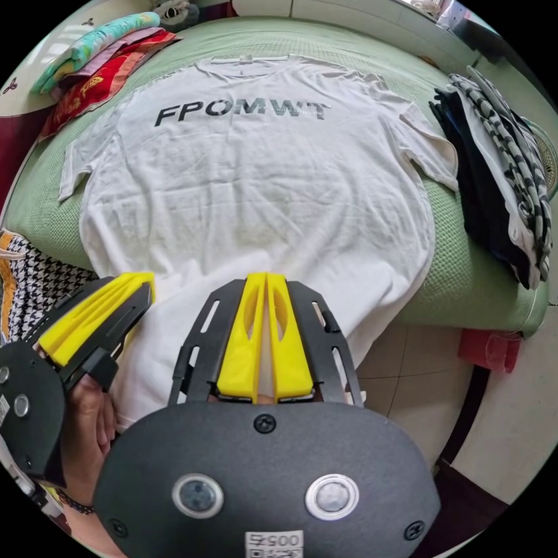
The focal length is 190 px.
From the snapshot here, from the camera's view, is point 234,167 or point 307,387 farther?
point 234,167

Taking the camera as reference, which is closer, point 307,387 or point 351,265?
point 307,387

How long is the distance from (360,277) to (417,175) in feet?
0.670

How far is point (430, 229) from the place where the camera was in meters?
0.200

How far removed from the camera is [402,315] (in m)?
0.240

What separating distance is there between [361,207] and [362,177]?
0.049 metres

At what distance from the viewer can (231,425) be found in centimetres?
4.2

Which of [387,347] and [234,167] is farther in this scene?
[387,347]

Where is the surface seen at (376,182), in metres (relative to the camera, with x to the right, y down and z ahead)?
(0.127, -0.126, 0.207)

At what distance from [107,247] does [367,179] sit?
0.372 meters

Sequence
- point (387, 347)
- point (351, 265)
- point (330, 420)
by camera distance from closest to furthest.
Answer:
1. point (330, 420)
2. point (351, 265)
3. point (387, 347)

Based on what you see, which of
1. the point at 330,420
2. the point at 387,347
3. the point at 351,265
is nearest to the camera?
the point at 330,420

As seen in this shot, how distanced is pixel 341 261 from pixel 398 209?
0.109m

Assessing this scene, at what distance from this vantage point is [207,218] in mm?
205

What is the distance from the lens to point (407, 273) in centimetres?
18.5

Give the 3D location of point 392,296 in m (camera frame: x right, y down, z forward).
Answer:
(0.120, 0.018, 0.177)

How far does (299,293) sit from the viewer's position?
10.1 centimetres

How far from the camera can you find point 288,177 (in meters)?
0.205

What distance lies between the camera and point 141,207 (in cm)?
20.3

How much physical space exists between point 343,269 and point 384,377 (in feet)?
2.305

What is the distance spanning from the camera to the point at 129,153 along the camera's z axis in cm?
20.4

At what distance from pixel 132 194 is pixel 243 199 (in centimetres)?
17.2

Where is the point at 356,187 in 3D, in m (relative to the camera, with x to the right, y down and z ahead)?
(0.095, -0.112, 0.203)
